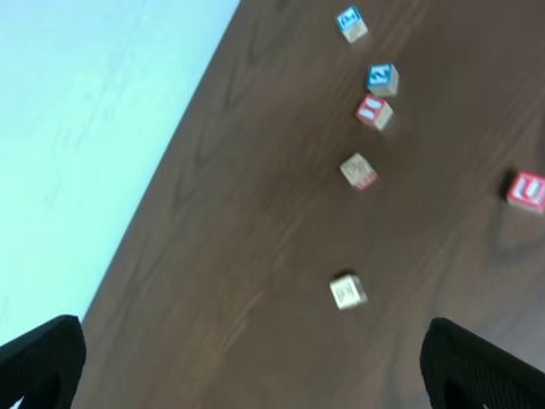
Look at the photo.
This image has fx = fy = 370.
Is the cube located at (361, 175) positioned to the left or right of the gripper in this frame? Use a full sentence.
With the gripper as reference, the cube located at (361, 175) sits to the right.
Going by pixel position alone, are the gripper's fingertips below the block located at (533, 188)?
Yes.
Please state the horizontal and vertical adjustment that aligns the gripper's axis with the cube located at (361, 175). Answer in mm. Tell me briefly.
You'd move 140 mm right and 97 mm down.
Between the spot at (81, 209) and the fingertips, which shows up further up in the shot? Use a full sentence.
In the shot, the spot at (81, 209) appears further up.
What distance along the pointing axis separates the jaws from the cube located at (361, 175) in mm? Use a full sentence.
Along where the gripper points, the separation between its tips and the cube located at (361, 175) is 358 mm.
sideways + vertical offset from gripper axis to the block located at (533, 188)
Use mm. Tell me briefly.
The gripper should go 276 mm right and 69 mm down.
